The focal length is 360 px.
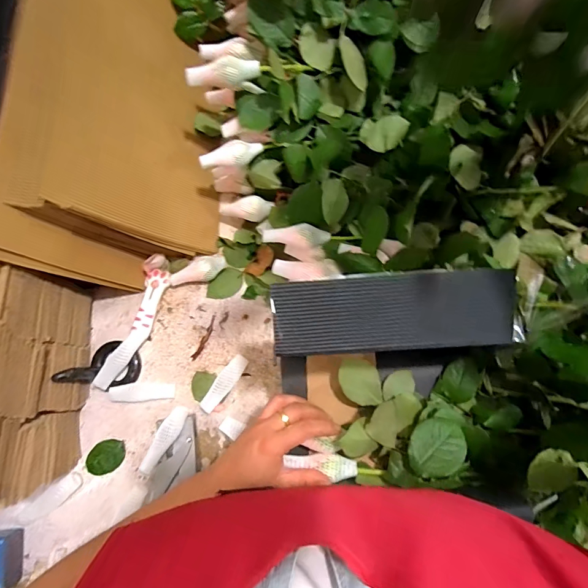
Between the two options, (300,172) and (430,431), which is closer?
(430,431)

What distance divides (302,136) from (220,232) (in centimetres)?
18.9

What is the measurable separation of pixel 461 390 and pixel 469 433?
0.175 feet

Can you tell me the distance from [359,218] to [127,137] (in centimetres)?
31.6

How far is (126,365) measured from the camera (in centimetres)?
51.0

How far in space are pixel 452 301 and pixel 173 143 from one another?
43.2cm

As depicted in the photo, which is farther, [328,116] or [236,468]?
[328,116]

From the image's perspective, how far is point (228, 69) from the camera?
16.69 inches

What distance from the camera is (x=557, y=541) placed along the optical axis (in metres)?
0.201

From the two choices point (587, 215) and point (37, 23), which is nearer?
point (37, 23)

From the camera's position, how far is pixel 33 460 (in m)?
0.409

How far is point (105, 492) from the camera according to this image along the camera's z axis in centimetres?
48.4

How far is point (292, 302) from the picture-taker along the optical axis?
12.28 inches

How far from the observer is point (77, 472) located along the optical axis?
0.484 metres

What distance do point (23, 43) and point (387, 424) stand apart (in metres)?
0.543

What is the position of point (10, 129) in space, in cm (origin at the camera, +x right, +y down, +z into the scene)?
(-28.3, -16.4, 36.1)

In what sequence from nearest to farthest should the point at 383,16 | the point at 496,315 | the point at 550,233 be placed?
the point at 496,315 < the point at 383,16 < the point at 550,233

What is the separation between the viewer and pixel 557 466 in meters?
0.342

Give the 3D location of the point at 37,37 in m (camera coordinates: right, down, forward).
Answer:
(-0.268, -0.269, 0.378)

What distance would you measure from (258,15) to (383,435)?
0.510 meters

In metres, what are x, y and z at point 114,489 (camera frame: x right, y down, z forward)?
(-0.241, 0.262, 0.486)

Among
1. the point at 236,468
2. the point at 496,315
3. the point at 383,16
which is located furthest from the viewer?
the point at 383,16

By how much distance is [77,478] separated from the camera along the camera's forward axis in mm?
481
